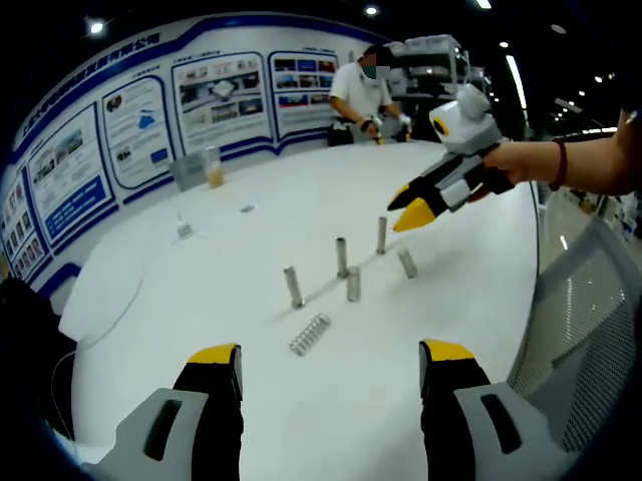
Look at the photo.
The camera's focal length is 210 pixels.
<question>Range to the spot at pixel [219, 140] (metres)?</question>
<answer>1.752 m</answer>
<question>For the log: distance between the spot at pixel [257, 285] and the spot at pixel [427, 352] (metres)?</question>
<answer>0.250 m</answer>
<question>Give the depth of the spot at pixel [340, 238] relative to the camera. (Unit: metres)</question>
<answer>0.261 m</answer>
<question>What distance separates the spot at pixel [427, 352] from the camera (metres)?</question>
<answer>0.088 m</answer>
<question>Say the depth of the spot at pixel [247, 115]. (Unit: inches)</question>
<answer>70.6 in</answer>
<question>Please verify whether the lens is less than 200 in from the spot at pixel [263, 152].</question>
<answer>yes</answer>
